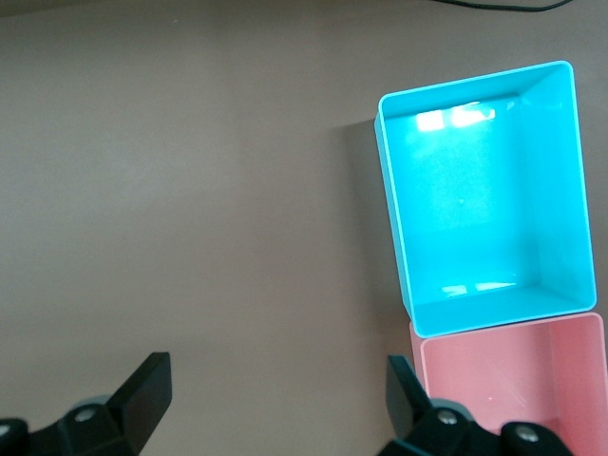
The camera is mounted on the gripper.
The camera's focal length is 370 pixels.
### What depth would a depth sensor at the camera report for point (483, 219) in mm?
roughly 579 mm

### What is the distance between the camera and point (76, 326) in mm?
roughly 610 mm

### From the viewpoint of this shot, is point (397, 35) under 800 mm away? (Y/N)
Y

